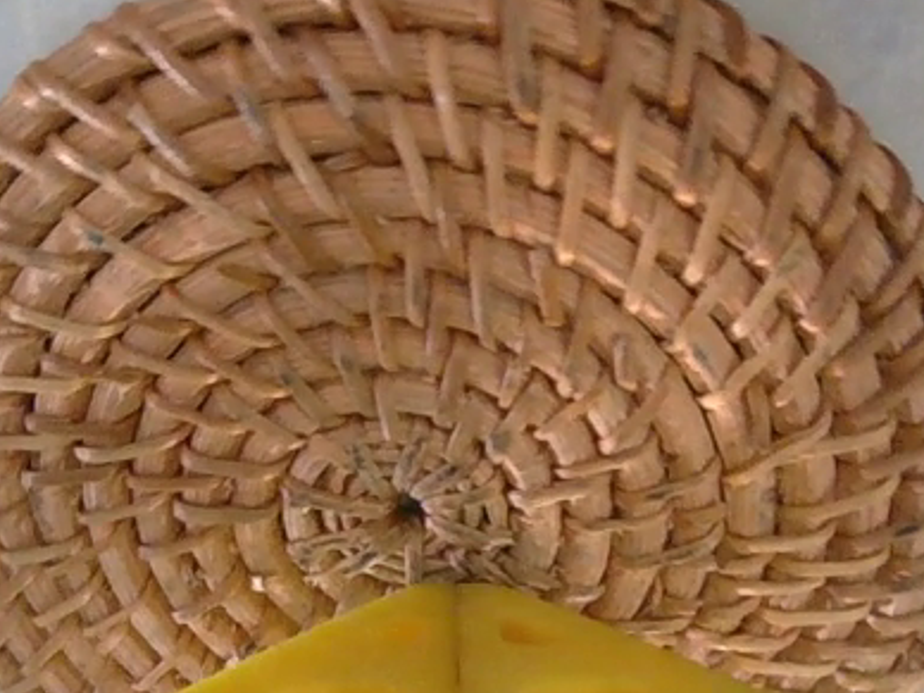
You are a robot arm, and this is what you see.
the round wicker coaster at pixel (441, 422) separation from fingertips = 2.4 centimetres.
